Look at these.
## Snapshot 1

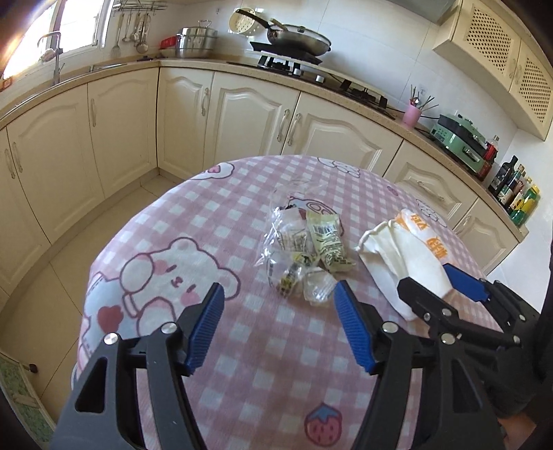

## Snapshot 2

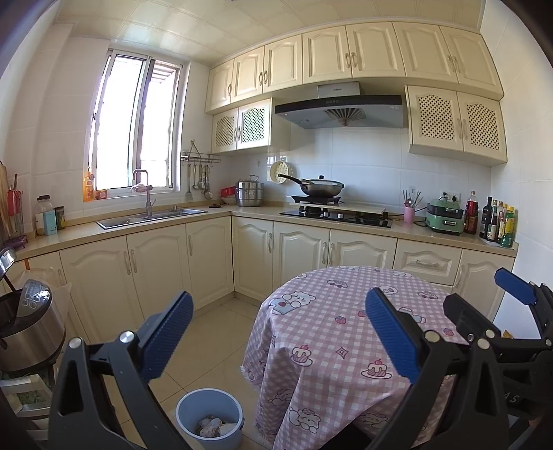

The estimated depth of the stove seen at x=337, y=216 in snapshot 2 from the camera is 135.4 cm.
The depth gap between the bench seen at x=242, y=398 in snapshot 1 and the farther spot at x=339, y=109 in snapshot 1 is 54.2 cm.
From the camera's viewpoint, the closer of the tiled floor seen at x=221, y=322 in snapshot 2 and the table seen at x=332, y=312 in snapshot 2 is the table.
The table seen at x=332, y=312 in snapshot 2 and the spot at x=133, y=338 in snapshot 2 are 48.8 cm apart.
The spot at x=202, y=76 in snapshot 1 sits 72.9 cm from the camera.
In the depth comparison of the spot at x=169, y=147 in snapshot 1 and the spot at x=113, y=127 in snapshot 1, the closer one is the spot at x=113, y=127 in snapshot 1.
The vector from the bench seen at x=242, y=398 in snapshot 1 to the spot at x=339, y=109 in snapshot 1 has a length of 78.8 cm.
